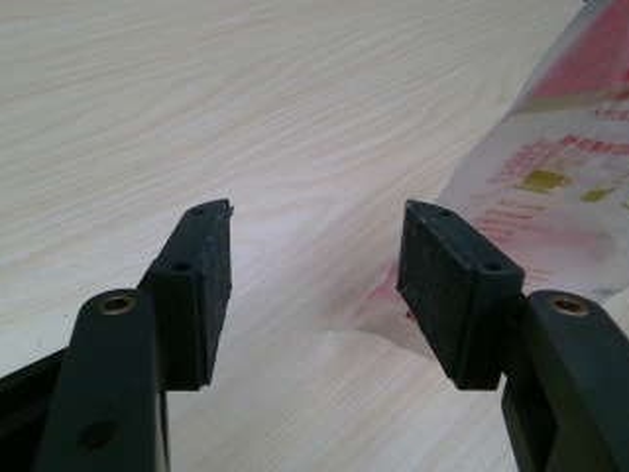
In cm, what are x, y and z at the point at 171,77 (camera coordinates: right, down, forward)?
(-10.1, -11.2, 29.5)

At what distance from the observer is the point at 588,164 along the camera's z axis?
114mm

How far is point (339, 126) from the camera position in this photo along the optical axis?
304mm

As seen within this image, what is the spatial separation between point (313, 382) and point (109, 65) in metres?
0.251

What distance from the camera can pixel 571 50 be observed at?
0.089m

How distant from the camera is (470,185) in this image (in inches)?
4.54

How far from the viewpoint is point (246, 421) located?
181mm

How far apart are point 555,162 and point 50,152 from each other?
24.8 centimetres

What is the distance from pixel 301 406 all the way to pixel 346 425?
22mm

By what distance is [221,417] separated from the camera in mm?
180

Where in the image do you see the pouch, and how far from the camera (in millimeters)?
(590, 168), 115 millimeters

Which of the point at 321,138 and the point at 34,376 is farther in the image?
the point at 321,138

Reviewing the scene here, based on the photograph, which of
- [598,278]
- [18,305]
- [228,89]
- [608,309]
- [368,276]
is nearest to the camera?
[598,278]

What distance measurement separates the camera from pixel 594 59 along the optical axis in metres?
0.091

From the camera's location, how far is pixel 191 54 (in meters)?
0.315

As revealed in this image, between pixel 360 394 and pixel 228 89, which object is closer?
pixel 360 394

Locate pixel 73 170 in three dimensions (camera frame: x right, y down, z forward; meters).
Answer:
(-0.136, -0.037, 0.232)

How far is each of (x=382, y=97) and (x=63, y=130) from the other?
0.226 metres
